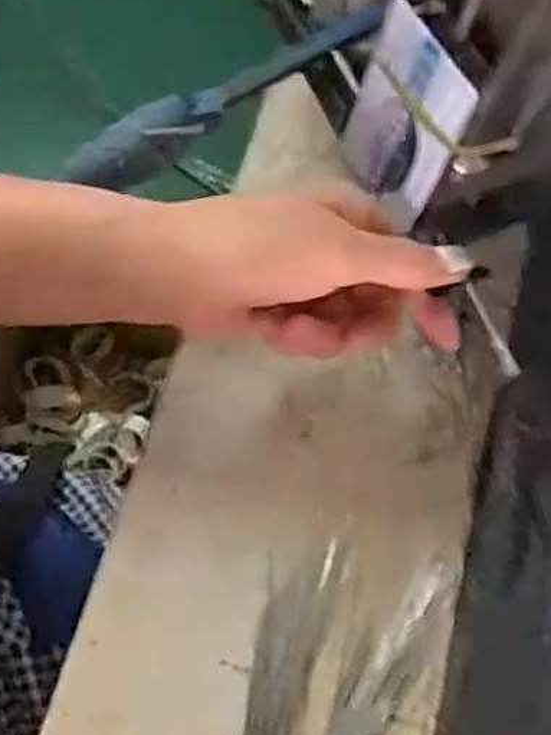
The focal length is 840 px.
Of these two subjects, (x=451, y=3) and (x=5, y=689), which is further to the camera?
(x=5, y=689)

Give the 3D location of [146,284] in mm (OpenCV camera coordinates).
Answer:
(-51, -33, 325)

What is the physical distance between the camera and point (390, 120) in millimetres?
343

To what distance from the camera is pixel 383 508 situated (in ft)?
1.36

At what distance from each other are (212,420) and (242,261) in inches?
4.26

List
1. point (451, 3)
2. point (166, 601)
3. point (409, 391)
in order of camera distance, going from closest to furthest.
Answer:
1. point (451, 3)
2. point (166, 601)
3. point (409, 391)

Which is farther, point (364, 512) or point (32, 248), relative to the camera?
point (364, 512)

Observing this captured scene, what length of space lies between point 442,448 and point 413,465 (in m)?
0.02

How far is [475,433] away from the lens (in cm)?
42.1

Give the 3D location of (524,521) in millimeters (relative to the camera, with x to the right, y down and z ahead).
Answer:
(113, 70, 399)

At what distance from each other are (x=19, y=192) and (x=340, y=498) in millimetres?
207

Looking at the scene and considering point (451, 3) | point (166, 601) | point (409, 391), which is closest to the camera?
point (451, 3)

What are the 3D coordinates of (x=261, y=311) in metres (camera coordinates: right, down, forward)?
(-0.006, -0.023, 0.347)

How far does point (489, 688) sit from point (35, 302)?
25.5 cm

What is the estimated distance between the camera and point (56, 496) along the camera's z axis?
511 millimetres

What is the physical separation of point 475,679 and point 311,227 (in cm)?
21.2

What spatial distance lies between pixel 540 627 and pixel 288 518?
11.9cm

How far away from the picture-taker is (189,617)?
1.260ft

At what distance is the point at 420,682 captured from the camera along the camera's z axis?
38.5 centimetres

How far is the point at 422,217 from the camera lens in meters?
0.36

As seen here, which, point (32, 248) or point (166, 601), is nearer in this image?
point (32, 248)

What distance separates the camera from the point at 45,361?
3.407 ft

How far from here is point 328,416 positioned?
1.383 feet
